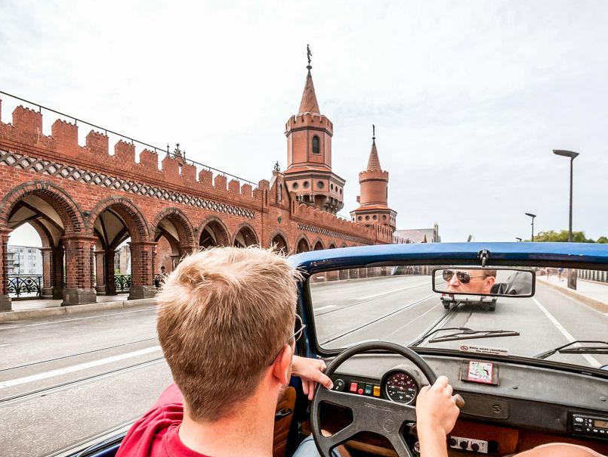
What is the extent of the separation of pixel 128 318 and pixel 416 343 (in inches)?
478

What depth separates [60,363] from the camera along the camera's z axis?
6.67 metres

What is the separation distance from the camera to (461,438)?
2014 mm

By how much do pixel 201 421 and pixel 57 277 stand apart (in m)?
23.8

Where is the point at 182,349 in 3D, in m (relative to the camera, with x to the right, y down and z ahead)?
(-0.31, 0.31, 1.04)

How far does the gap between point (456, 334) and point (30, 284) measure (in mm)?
26685

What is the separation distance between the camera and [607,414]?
171cm

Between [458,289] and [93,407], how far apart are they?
4498 mm

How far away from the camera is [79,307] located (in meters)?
14.2

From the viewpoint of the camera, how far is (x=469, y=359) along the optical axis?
2.09m

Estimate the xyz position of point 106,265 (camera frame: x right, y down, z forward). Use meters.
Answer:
(-11.02, 2.09, 23.04)

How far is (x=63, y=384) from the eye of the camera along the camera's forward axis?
5475mm

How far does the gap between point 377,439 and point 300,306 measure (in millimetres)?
845

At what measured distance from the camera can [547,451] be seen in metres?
1.18

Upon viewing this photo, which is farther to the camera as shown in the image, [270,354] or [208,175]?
[208,175]

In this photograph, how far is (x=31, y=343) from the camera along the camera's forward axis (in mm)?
8443

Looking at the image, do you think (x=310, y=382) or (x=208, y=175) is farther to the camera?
(x=208, y=175)

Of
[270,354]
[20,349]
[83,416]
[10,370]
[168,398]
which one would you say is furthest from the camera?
[20,349]

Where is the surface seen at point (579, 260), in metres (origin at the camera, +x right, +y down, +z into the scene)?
(1.19, 0.14, 1.70)

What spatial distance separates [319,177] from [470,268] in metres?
44.1

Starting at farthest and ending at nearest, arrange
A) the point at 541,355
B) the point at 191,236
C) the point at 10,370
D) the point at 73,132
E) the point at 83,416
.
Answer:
the point at 191,236 → the point at 73,132 → the point at 10,370 → the point at 83,416 → the point at 541,355

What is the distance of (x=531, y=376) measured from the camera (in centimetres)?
194

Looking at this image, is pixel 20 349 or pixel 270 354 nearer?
pixel 270 354
